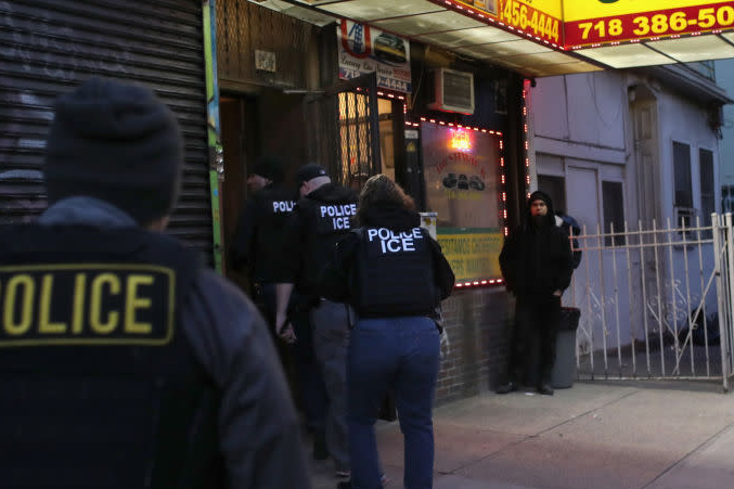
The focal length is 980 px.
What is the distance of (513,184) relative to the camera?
1057 centimetres

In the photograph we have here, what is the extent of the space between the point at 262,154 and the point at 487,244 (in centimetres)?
301

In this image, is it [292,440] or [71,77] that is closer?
[292,440]

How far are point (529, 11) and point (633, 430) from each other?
3668 millimetres

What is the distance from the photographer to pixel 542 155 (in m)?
11.4

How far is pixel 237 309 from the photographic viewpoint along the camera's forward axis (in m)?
1.74

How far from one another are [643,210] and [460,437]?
26.1ft

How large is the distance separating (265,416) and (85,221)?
476mm

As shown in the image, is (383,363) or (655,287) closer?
(383,363)

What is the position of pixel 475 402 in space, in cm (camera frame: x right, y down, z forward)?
(100, 145, 901)

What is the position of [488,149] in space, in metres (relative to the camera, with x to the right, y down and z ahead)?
(1.28, -1.01, 10.26)

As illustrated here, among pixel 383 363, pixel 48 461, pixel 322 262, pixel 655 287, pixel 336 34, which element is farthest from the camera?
pixel 655 287

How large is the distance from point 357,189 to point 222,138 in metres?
1.17

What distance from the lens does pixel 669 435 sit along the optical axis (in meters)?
7.33

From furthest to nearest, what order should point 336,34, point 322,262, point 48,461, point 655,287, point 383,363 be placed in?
1. point 655,287
2. point 336,34
3. point 322,262
4. point 383,363
5. point 48,461

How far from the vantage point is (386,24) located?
807 centimetres

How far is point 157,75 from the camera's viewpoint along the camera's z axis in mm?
6222

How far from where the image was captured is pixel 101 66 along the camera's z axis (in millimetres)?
5825

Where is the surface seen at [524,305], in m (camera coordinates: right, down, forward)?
(1.51, 0.59, 9.39)

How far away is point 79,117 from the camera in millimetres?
1803

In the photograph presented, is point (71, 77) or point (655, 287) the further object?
point (655, 287)

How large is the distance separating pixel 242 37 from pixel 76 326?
585cm

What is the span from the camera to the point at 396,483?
245 inches
